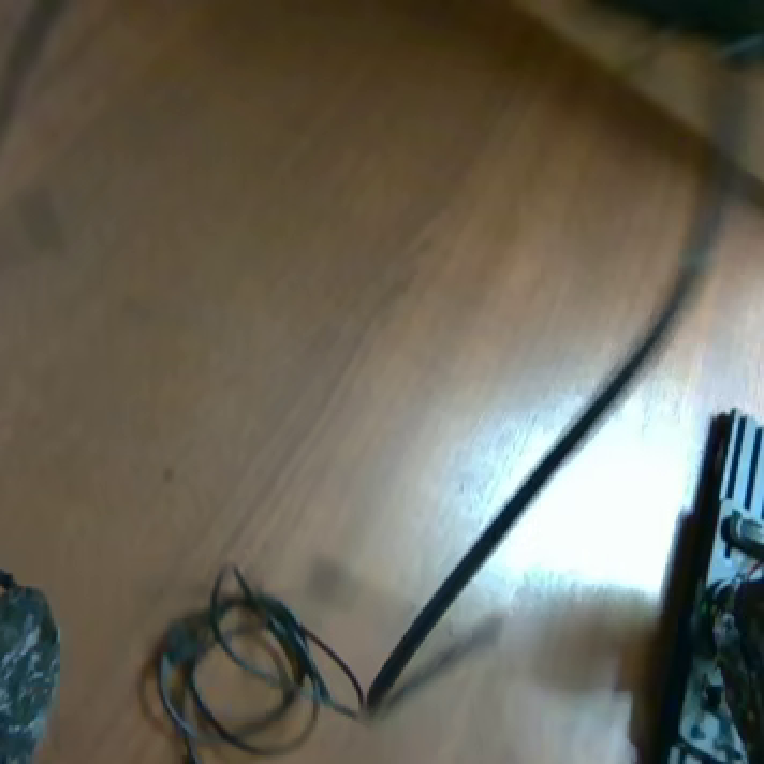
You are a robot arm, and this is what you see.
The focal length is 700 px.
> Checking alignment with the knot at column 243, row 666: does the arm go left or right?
Left, judging by the image.
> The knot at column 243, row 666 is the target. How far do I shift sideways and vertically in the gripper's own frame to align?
Go 9.8 centimeters left and 26.7 centimeters down.
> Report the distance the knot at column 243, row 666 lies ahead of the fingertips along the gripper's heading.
Around 23.4 centimeters forward.
